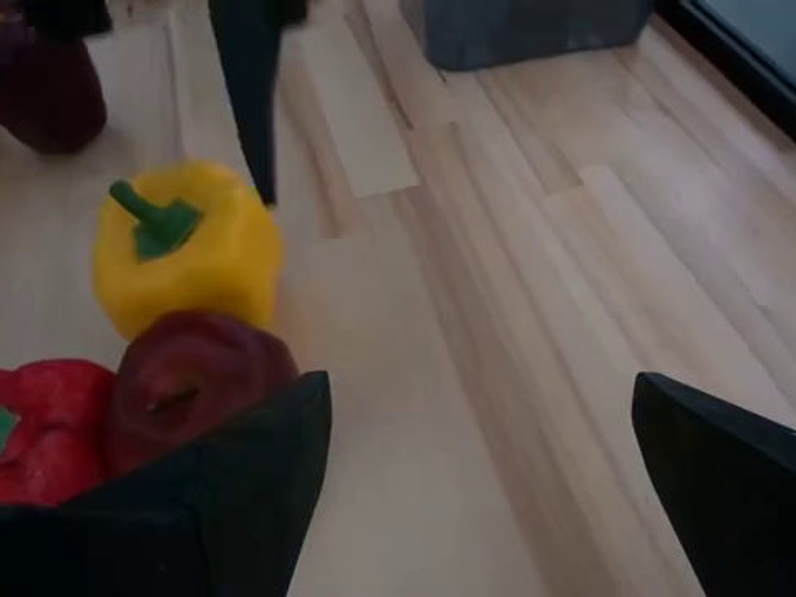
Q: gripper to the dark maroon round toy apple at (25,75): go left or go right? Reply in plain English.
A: Left, that's it.
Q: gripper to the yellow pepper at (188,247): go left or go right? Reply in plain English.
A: Left, that's it.
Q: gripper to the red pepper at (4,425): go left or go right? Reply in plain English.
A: Left, that's it.
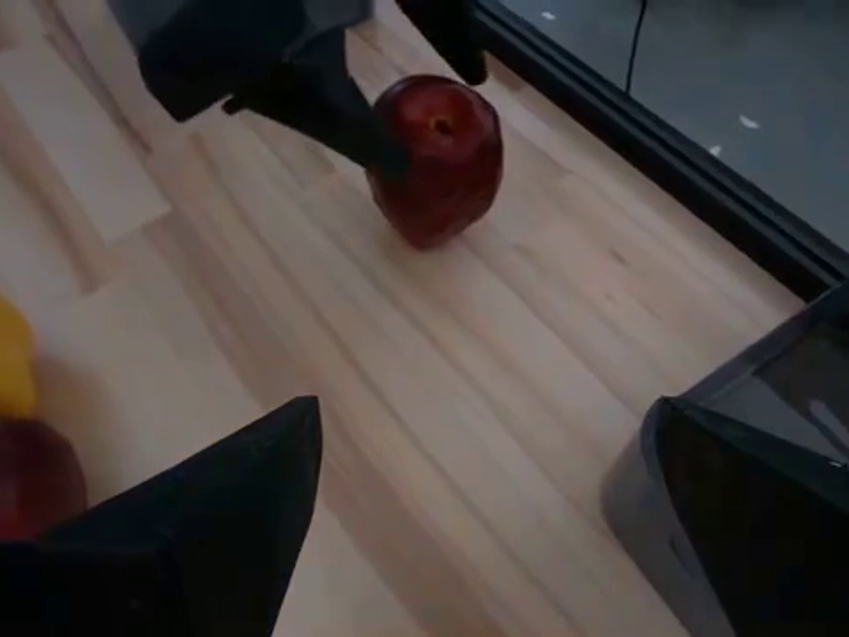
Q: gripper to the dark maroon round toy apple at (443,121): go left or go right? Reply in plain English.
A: Left, that's it.
